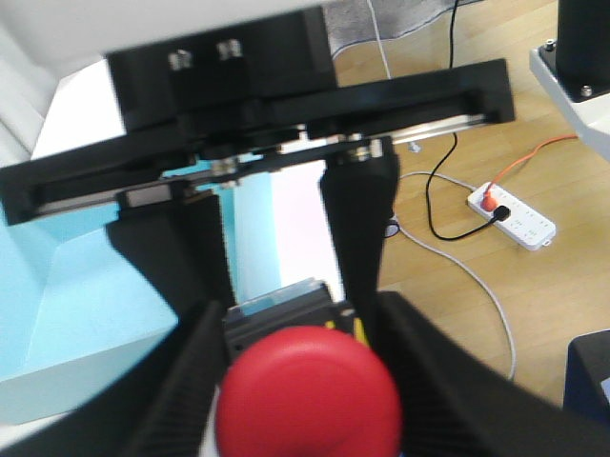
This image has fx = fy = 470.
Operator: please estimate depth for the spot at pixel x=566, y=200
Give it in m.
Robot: Depth: 1.169m.
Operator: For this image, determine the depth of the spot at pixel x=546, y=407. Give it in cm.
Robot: It's about 7.0cm away.
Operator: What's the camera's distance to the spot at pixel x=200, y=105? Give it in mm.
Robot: It's 113mm away.
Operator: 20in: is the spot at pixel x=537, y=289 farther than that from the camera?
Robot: Yes.
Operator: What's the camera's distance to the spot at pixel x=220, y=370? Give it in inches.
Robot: I'd say 3.9in.
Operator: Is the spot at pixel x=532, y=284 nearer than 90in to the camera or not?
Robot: Yes.
